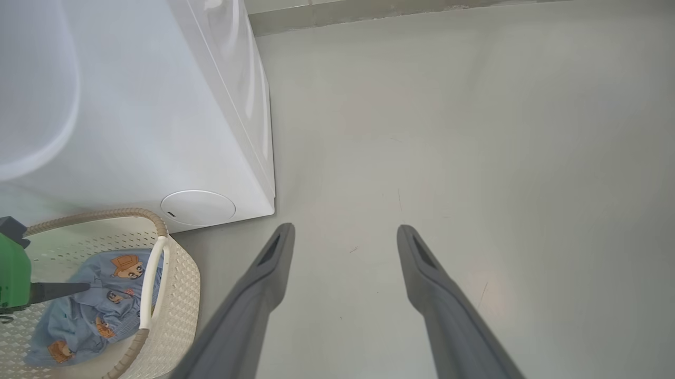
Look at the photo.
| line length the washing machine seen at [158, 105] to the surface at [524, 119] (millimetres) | 660 |
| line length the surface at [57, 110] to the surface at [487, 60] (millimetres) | 864 |
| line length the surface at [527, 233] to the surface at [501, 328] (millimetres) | 159 |
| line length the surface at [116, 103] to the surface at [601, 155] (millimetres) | 763 |
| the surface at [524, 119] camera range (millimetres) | 551 |
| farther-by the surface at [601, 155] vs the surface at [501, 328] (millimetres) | 141 |
